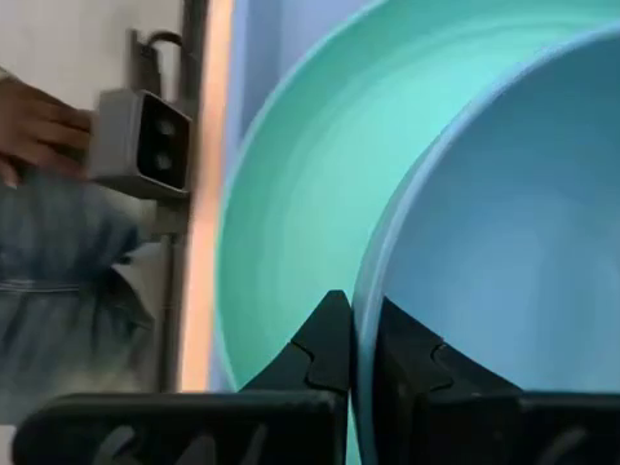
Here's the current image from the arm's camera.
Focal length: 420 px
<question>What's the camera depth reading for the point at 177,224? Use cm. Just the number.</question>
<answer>21.7</answer>
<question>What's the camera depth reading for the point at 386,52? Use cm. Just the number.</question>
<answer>18.1</answer>
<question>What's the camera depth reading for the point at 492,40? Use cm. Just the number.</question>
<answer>18.4</answer>
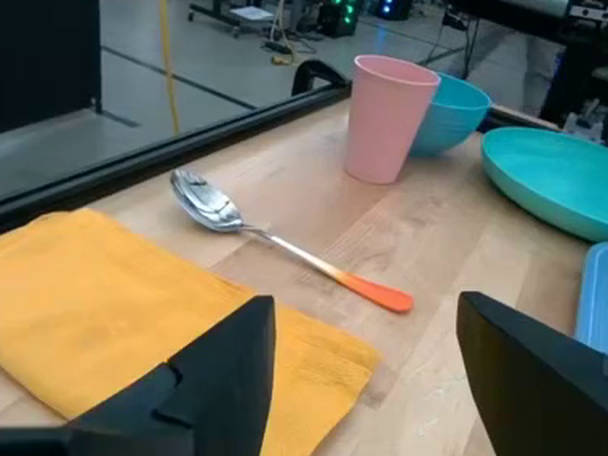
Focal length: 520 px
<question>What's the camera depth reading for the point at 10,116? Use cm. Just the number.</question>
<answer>211.1</answer>
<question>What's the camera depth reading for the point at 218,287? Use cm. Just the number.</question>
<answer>32.3</answer>
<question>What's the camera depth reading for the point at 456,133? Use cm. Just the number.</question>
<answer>55.0</answer>
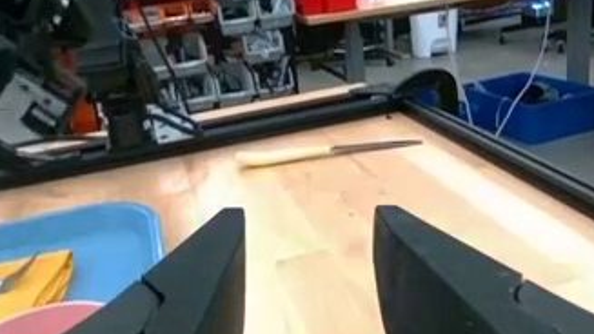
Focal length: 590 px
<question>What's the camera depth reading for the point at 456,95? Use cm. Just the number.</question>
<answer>82.9</answer>
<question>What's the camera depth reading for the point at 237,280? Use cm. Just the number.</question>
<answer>8.7</answer>
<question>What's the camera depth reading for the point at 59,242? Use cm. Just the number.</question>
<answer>54.3</answer>
